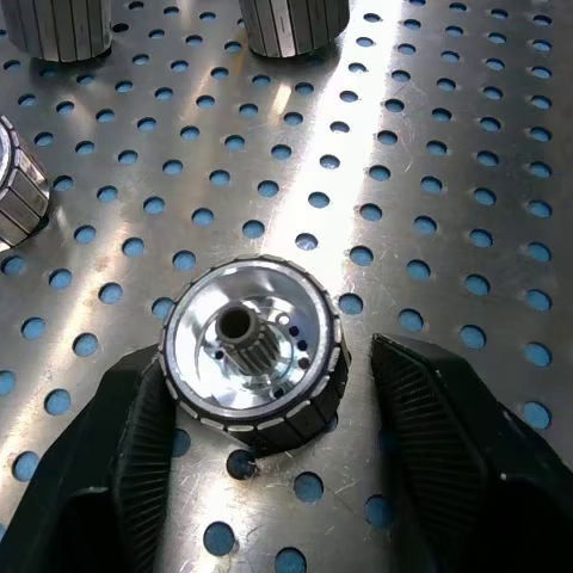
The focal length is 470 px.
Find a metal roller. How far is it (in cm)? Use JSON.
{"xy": [285, 29], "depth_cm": 15.7}
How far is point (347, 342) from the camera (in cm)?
11.2
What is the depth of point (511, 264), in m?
0.120
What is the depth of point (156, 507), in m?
0.089
